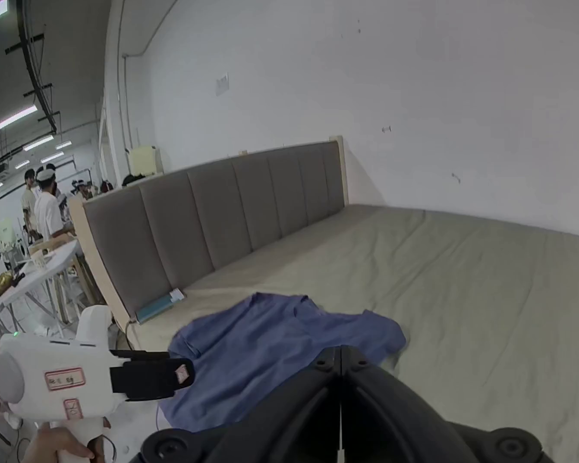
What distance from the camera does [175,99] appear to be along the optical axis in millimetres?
2590

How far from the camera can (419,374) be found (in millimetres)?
300

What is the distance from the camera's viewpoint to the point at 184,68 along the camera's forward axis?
7.366 feet

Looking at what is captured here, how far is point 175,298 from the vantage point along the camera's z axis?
666mm

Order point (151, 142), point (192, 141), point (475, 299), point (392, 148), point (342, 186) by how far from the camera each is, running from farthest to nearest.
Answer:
point (151, 142) → point (192, 141) → point (342, 186) → point (392, 148) → point (475, 299)

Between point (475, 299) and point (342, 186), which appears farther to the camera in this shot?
point (342, 186)

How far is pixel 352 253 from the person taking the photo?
738 millimetres

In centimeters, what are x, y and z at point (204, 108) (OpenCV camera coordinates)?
(-86.8, -118.2, 214.9)

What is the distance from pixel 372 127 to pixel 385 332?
1.004 m

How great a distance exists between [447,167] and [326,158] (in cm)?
56.6

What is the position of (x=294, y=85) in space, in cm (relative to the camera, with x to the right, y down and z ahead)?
(-0.8, -88.3, 133.1)

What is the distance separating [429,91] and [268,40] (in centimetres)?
113.3

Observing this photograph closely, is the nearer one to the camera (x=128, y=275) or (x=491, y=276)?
(x=491, y=276)

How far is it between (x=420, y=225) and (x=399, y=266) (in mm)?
330

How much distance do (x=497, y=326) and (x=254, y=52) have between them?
197.1cm

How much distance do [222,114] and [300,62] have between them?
3.113 feet

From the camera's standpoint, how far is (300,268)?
0.717 meters

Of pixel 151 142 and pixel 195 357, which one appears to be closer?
pixel 195 357

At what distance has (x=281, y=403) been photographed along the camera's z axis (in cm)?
6.4

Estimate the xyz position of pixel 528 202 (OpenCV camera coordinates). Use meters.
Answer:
(0.943, -0.140, 0.652)

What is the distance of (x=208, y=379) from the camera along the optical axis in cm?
38.3

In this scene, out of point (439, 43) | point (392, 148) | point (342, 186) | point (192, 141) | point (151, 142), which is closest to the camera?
point (439, 43)

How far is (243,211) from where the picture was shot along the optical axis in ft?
2.871
